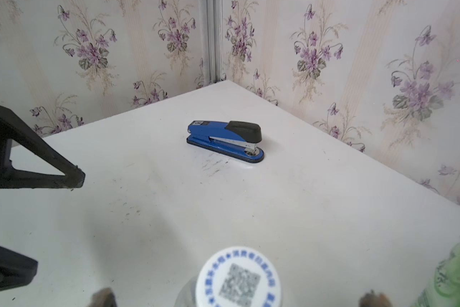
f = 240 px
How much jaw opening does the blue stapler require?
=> 5.7 cm
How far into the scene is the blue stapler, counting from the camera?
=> 43.7 cm
